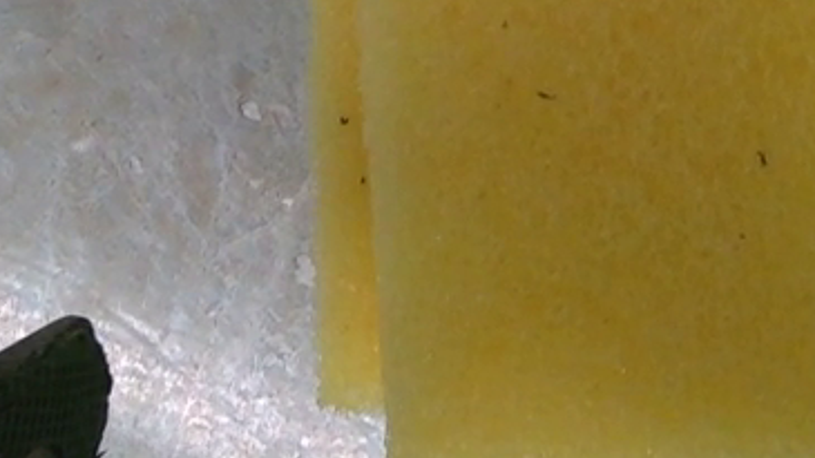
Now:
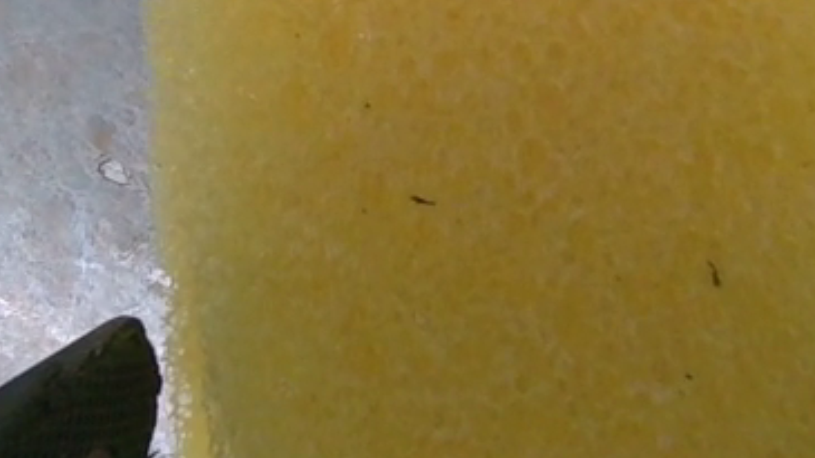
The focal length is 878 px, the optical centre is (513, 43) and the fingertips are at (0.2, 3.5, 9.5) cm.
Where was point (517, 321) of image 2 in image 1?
[614, 189]
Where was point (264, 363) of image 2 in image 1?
[421, 218]
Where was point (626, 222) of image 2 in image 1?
[697, 114]
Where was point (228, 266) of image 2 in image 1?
[396, 146]
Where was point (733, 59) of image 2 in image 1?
out of view
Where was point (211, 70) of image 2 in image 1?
out of view
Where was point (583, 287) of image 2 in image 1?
[665, 163]
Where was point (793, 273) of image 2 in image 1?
out of view
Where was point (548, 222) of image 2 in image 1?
[639, 113]
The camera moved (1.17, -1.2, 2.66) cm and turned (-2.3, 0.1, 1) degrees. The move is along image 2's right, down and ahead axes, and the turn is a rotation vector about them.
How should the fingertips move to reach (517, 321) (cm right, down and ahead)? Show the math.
Same point in image 1: (614, 189)
Lens distortion: small
With the camera's turn undone = (614, 189) rotated by (2.3, -0.1, -1) degrees = (614, 151)
Shift in y = 151 - 321 = -170 px
Pixels from centre = 151 - 43 = 108 px
Depth = (focal length · move down - pixels from centre · move ahead) / shift = (878 · (-1.2) - 108 · 2.66) / (-170) = (-1053.6 - 287.28) / (-170) = -1340.88 / (-170) = 7.9 cm
Right of the camera = (x - centre x) · depth / focal length = (517 - 513) · 7.9 / 878 = 0.0 cm
Down from the camera = (y - centre y) · depth / focal length = (321 - 43) · 7.9 / 878 = 2.5 cm
Offset = (right, down, depth) - fingertips = (0.0, 2.5, 7.9) - (0.2, 3.5, 9.5) = (-0.2, -1.0, -1.6) cm
Between the fingers? maybe
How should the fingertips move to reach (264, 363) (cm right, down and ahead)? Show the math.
Same point in image 1: (421, 218)
Lens distortion: small
With the camera's turn undone = (421, 218) rotated by (2.3, -0.1, -1) degrees = (423, 183)
Shift in y = 183 - 363 = -180 px
Pixels from centre = 183 - 43 = 140 px
Depth = (focal length · move down - pixels from centre · move ahead) / shift = (878 · (-1.2) - 140 · 2.66) / (-180) = (-1053.6 - 372.4) / (-180) = -1426 / (-180) = 7.9 cm
Right of the camera = (x - centre x) · depth / focal length = (264 - 513) · 7.9 / 878 = -2.2 cm
Down from the camera = (y - centre y) · depth / focal length = (363 - 43) · 7.9 / 878 = 2.9 cm
Offset = (right, down, depth) - fingertips = (-2.2, 2.9, 7.9) - (0.2, 3.5, 9.5) = (-2.4, -0.6, -1.6) cm
Between the fingers? maybe
